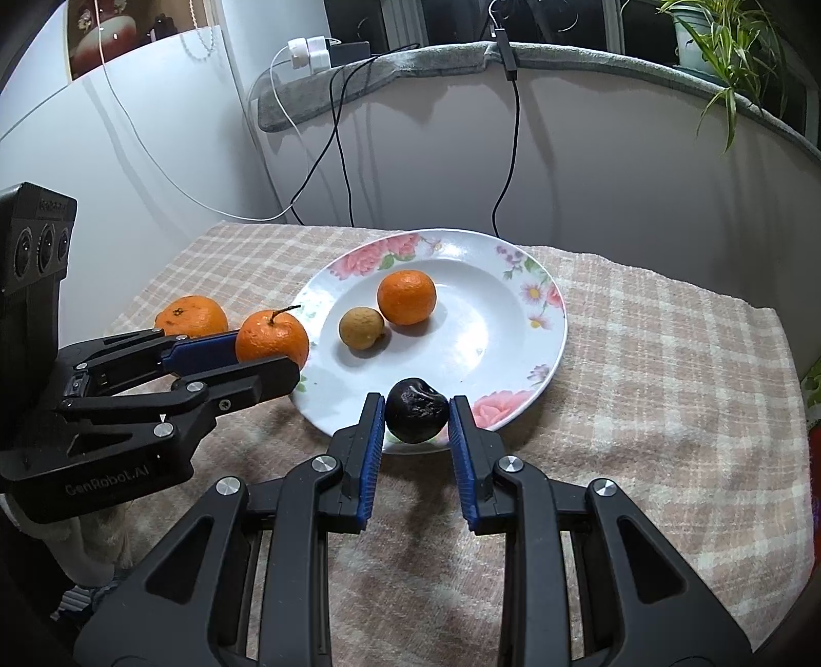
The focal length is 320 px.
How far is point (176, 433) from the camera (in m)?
0.072
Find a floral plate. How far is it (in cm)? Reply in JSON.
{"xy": [491, 341], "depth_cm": 19.3}
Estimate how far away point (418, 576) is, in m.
0.111
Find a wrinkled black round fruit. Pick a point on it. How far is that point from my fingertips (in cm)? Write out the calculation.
Where the fingertips would meet: pixel (415, 411), depth: about 12.9 cm
Wrinkled black round fruit: pixel (417, 411), depth: about 11.7 cm
Ahead = object depth - fingertip depth = 11.7 - 12.9 = -1.2 cm
Right of the fingertips: about 0.0 cm
Down from the fingertips: about -0.4 cm
Total distance = sqrt(ahead^2 + right^2 + down^2) = sqrt((-1.2)^2 + 0.0^2 + (-0.4)^2) = 1.3 cm
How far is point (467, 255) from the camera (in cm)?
23.5
